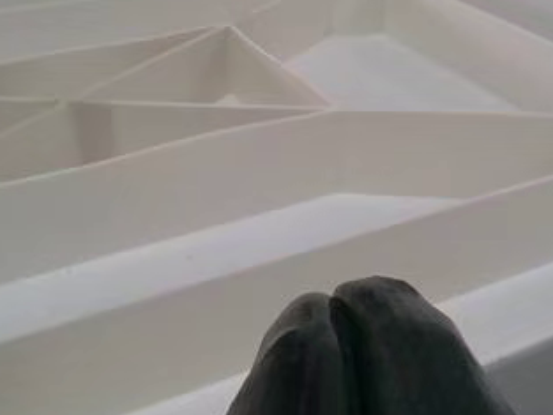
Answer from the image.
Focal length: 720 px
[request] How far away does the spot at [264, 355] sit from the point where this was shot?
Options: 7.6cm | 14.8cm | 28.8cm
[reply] 7.6cm
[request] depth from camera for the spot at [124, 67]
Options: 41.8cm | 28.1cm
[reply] 28.1cm
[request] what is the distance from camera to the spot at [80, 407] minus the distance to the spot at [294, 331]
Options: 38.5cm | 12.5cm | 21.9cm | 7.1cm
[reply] 7.1cm
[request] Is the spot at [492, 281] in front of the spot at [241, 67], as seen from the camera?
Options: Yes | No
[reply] Yes
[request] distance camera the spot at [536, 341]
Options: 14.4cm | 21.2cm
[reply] 14.4cm
